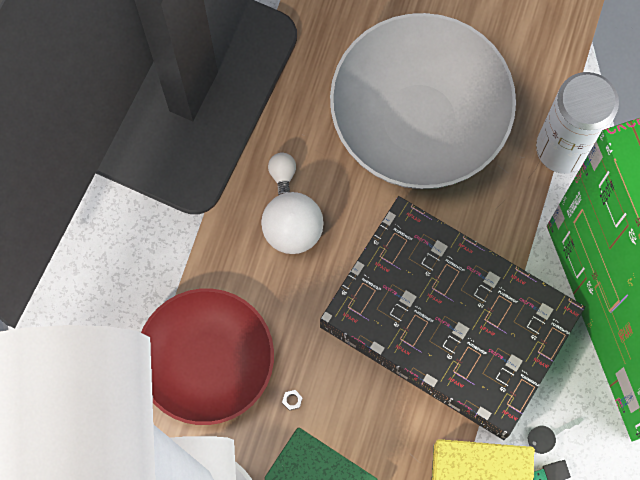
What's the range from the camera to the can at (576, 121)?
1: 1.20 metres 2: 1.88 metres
1
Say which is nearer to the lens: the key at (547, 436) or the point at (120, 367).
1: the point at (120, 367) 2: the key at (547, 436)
1
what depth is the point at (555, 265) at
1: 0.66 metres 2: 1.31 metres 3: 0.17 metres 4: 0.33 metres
2
